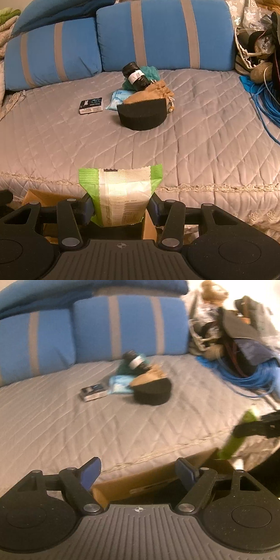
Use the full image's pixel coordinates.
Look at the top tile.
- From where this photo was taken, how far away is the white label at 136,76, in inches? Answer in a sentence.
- In this image, the depth of the white label at 136,76 is roughly 17 inches.
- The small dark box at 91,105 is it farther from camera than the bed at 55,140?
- Yes.
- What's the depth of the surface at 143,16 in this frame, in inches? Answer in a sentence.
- Relative to the camera, the surface at 143,16 sits at a depth of 21 inches.
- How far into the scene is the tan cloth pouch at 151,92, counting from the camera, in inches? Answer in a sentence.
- The z-distance from the camera to the tan cloth pouch at 151,92 is 17 inches.
